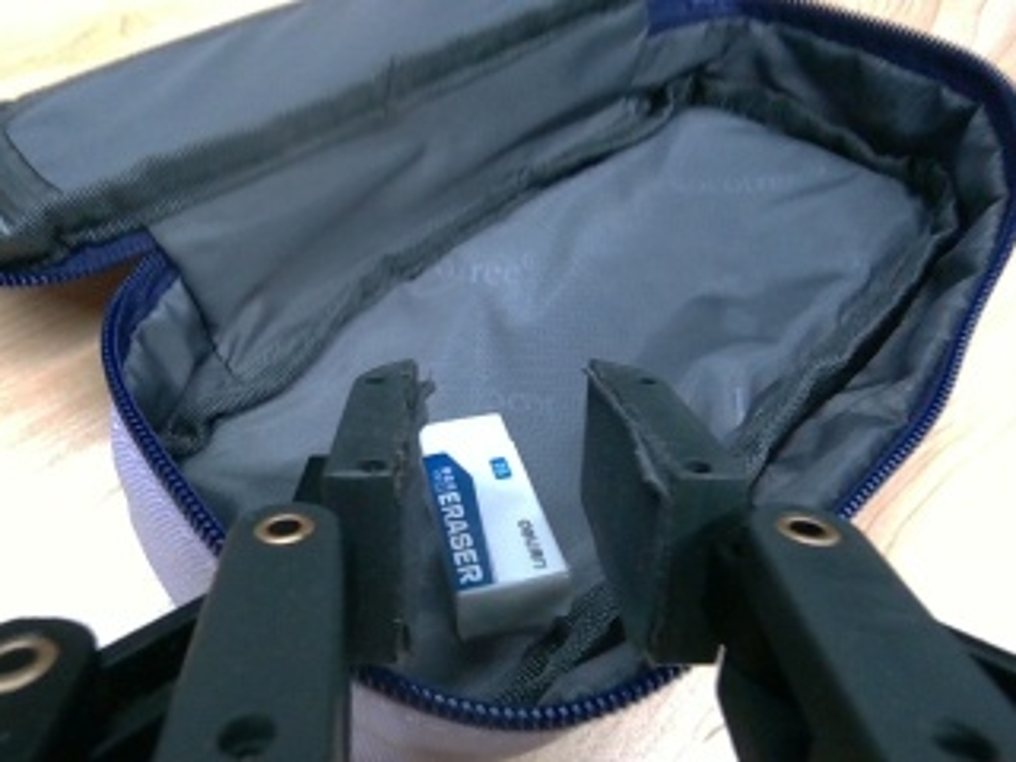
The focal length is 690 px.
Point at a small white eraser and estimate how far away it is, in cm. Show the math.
Pixel: (506, 566)
Edges: (441, 535), (541, 514)
Size in the image = sqrt((541 - 441)^2 + (535 - 514)^2) = 102 px
True size: about 1.5 cm
Distance = focal length * true size / size in the image = 690 * 1.5 / 102 = 10.1 cm
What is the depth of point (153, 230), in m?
0.136
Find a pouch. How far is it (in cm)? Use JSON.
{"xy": [503, 192], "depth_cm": 18.6}
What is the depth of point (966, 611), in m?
0.147
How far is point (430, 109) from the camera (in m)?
0.164
